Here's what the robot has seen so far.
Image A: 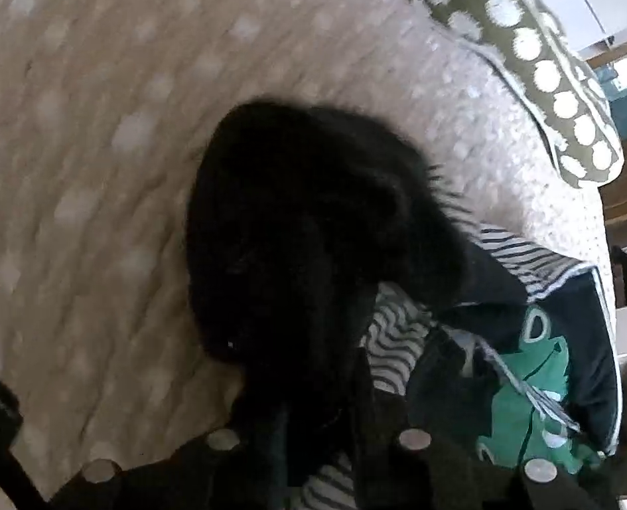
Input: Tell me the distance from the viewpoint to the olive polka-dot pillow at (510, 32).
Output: around 332 mm
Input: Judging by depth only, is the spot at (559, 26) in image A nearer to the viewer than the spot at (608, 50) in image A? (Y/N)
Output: Y
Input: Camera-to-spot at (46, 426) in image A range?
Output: around 95 mm
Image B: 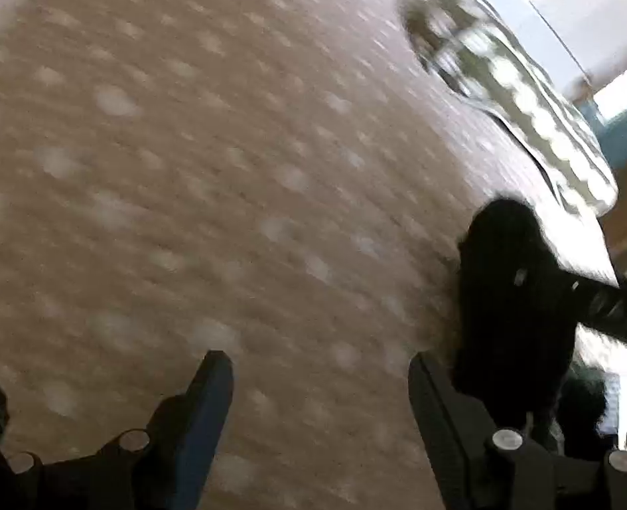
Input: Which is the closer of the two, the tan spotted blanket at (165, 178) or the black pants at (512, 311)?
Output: the tan spotted blanket
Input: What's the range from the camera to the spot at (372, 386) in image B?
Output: around 184 mm
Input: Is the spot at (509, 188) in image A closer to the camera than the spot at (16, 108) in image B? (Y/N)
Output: N
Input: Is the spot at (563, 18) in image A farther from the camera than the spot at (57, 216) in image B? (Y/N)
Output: Y
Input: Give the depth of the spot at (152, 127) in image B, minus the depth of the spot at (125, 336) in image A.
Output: 50 mm
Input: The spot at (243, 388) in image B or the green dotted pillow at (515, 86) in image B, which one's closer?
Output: the spot at (243, 388) in image B
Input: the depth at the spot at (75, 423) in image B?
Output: around 106 mm
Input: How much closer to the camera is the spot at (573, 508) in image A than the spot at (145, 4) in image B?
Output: 144 mm
